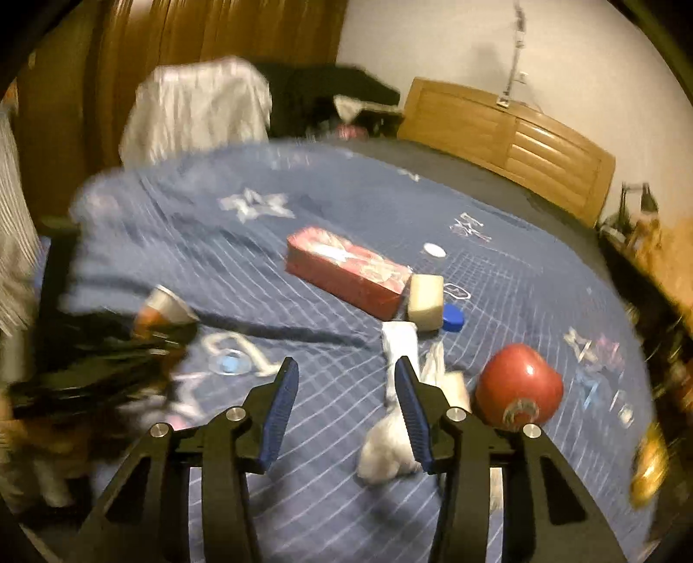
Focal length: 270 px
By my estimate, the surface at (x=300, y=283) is 28.7 cm from the camera.
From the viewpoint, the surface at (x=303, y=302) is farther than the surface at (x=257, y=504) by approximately 14.9 cm.
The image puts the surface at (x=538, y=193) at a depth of 122.0 cm.
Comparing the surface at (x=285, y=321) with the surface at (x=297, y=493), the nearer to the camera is the surface at (x=297, y=493).
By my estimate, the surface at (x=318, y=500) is 12.9 cm from the camera.
